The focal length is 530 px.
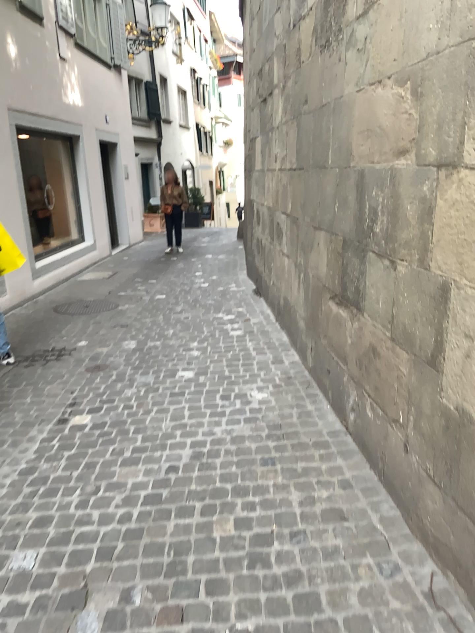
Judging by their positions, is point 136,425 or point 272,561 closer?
point 272,561

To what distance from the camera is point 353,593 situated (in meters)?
1.78

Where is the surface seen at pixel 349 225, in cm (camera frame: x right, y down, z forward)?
(58, -43, 271)

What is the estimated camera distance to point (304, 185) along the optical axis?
11.7 ft

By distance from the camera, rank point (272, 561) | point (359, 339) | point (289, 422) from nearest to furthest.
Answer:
point (272, 561) → point (359, 339) → point (289, 422)

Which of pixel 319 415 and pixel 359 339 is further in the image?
pixel 319 415

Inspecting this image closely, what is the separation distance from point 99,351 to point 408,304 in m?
3.12

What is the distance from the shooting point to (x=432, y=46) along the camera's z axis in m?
1.73

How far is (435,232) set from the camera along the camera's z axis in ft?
5.84

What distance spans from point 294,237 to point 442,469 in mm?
2470

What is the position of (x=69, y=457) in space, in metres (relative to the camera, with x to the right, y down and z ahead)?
(-0.89, 0.79, 2.83)

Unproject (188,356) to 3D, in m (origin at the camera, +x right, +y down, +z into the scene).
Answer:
(-0.39, 0.37, 4.24)

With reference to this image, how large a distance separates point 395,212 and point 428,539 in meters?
1.22

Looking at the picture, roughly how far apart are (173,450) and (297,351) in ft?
5.21

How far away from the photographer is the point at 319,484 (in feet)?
7.87

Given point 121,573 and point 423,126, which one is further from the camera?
point 121,573

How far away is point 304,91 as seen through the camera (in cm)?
346

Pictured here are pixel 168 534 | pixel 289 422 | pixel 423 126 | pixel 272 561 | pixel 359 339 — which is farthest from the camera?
pixel 289 422

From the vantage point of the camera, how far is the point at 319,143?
3.16 metres

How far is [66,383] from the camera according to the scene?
387 cm

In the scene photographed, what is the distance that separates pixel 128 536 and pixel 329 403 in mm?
1458

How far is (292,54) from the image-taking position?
385 cm

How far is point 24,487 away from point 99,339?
7.61ft
